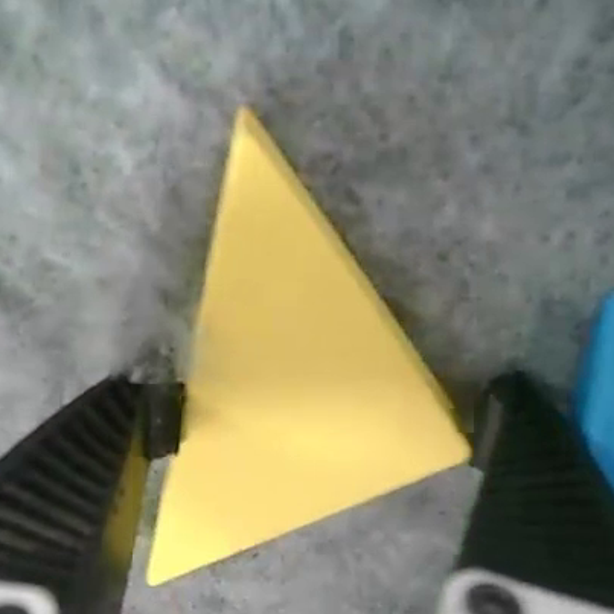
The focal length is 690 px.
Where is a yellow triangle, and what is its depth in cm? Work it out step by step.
Location: (316, 410)
Endpoints: (194, 346), (444, 395)
Span in pixels = sqrt((444 - 194)^2 + (395 - 346)^2) = 255 px
Actual span: about 4.0 cm
Distance = focal length * actual span / span in pixels = 690 * 4.0 / 255 = 10.8 cm
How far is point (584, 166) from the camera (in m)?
0.091
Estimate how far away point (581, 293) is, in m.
0.101
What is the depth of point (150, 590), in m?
0.141
